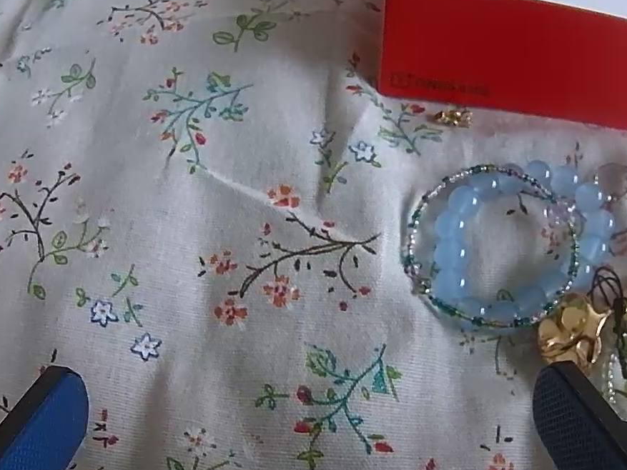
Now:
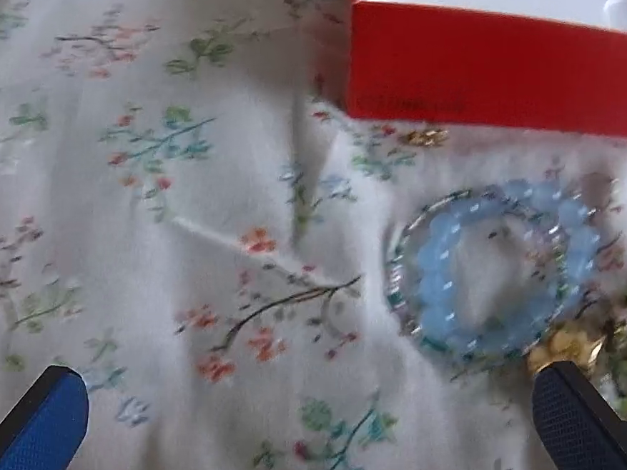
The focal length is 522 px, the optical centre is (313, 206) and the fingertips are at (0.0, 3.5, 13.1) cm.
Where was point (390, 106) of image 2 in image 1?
[419, 85]
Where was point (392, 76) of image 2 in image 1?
[421, 54]
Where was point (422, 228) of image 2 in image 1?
[441, 198]
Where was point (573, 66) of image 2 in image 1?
[594, 56]
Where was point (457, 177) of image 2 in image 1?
[478, 154]
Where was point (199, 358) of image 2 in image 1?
[215, 300]
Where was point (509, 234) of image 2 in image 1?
[526, 212]
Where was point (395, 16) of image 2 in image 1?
out of view
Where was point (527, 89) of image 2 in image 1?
[550, 75]
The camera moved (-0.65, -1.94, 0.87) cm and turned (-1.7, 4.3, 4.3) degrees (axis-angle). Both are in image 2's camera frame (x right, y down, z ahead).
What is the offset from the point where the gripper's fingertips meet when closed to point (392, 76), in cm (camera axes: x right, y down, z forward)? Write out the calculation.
Same point in image 1: (421, 54)
Lens distortion: too large to triangulate
Depth ≈ 18.5 cm
Right of the camera = (x - centre x) × depth / focal length = (392 - 313) × 18.5 / 522 = 2.8 cm
Down from the camera = (y - centre y) × depth / focal length = (76 - 206) × 18.5 / 522 = -4.6 cm
Offset = (right, down, depth) - fingertips = (2.8, -4.6, 18.5) - (0.0, 3.5, 13.1) = (2.8, -8.1, 5.4) cm
Between the fingers? no
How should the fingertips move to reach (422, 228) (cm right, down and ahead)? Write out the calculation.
Same point in image 1: (441, 198)
Lens distortion: small
Corrected for the turn = (441, 198) rotated by (1.7, -4.3, -4.3) degrees = (399, 175)
Parallax in y = 175 - 228 = -53 px
Pixels from centre = 175 - 206 = -31 px
Depth = (focal length × move down - pixels from centre × move ahead) / parallax = (522 × (-1.94) - (-31) × 0.87) / (-53) = (-1012.68 - (-26.97)) / (-53) = -985.71 / (-53) = 18.6 cm
Right of the camera = (x - centre x) × depth / focal length = (422 - 313) × 18.6 / 522 = 3.9 cm
Down from the camera = (y - centre y) × depth / focal length = (228 - 206) × 18.6 / 522 = 0.8 cm
Offset = (right, down, depth) - fingertips = (3.9, 0.8, 18.6) - (0.0, 3.5, 13.1) = (3.9, -2.7, 5.5) cm
Between the fingers? no
